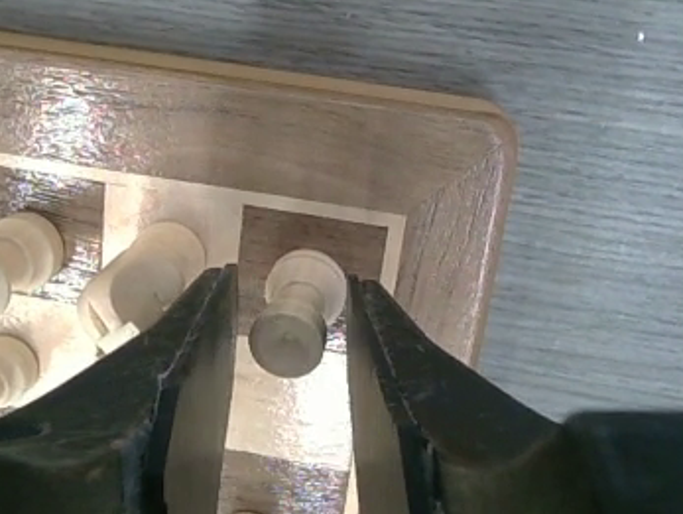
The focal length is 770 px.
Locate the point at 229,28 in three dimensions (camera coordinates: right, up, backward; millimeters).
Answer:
(-26, 53, -173)

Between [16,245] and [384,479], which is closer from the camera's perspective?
[384,479]

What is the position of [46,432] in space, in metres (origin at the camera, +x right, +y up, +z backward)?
(-0.028, -0.017, -0.073)

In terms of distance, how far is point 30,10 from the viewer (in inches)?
6.92

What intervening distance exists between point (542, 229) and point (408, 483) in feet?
0.366

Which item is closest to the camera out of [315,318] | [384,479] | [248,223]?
[384,479]

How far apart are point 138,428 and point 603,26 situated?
5.32 inches

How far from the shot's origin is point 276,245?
0.537 ft

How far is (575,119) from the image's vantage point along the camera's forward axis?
173 millimetres

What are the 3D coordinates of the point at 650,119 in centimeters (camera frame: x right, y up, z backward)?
(6.8, 3.1, -17.2)

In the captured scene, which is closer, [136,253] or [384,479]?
[384,479]

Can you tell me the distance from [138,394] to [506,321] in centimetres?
12.1

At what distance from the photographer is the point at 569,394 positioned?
19.6cm

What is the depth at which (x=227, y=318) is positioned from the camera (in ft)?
0.483

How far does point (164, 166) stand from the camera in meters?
0.160

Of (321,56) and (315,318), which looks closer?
(315,318)

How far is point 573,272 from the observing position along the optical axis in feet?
0.608

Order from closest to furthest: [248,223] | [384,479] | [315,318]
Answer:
1. [384,479]
2. [315,318]
3. [248,223]

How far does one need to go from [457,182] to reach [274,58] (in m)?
0.053

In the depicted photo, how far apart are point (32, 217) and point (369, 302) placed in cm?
8.1

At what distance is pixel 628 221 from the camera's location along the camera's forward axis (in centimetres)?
18.0

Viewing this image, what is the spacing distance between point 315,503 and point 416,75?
3.99 inches

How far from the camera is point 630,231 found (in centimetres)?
18.1
